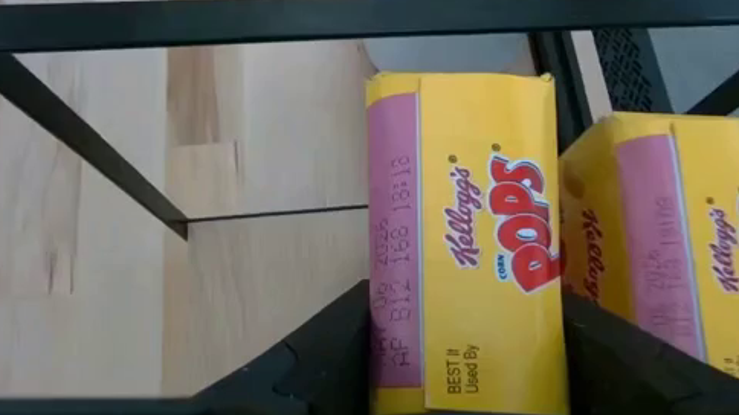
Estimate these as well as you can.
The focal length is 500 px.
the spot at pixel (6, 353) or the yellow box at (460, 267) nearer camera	The yellow box at (460, 267)
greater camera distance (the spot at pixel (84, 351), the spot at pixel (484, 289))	The spot at pixel (84, 351)
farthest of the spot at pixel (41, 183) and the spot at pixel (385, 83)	The spot at pixel (41, 183)
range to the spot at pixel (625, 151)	11 cm
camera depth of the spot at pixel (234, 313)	22 cm
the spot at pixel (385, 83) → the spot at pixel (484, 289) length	4 cm
